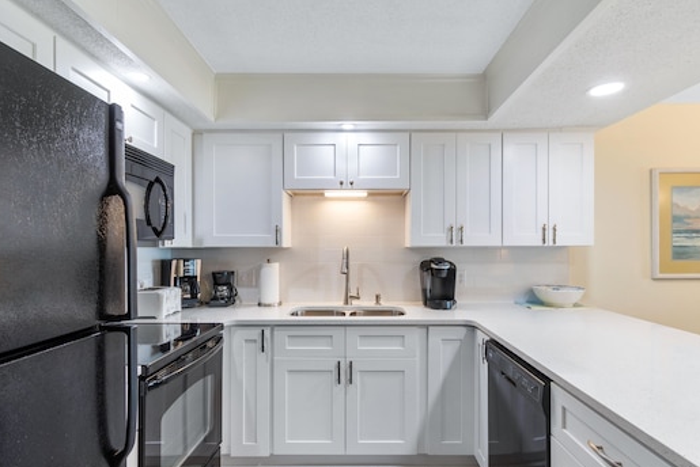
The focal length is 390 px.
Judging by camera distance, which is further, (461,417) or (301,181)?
(301,181)

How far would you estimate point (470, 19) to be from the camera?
6.25ft

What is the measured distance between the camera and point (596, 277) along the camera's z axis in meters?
2.93

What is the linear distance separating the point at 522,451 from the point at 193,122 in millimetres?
2562

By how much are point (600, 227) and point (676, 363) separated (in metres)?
1.83

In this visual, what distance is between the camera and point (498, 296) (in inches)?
114

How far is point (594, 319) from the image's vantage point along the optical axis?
7.21 feet

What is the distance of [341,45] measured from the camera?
7.11 feet

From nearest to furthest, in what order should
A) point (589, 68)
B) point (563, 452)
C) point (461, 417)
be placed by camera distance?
point (563, 452) → point (589, 68) → point (461, 417)

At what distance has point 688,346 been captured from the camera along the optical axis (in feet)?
5.09

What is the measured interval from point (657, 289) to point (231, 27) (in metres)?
3.43

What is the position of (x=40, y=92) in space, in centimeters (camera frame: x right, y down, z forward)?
(-58, -26, 75)

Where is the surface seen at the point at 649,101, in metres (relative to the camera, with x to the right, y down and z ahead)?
(1.68, -0.74, 2.17)

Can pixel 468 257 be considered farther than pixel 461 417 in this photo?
Yes

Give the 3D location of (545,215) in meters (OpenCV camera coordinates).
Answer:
(1.36, -0.13, 2.66)

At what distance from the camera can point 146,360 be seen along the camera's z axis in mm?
1410

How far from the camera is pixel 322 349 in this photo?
7.53 ft

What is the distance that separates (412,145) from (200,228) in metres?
1.56

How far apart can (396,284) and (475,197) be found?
2.80 feet

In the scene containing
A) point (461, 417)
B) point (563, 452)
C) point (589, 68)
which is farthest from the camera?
point (461, 417)

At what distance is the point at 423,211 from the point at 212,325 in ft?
4.99

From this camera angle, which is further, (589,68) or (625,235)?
(625,235)

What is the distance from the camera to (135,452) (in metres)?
1.33
